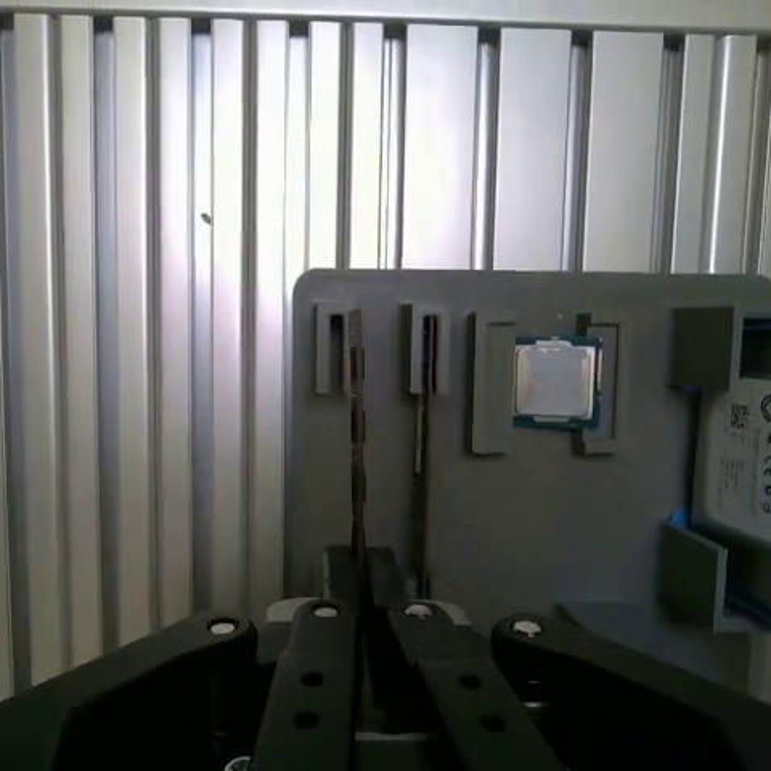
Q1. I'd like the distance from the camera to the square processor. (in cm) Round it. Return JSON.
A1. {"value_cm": 26}

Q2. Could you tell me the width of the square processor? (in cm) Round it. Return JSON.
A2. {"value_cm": 3}

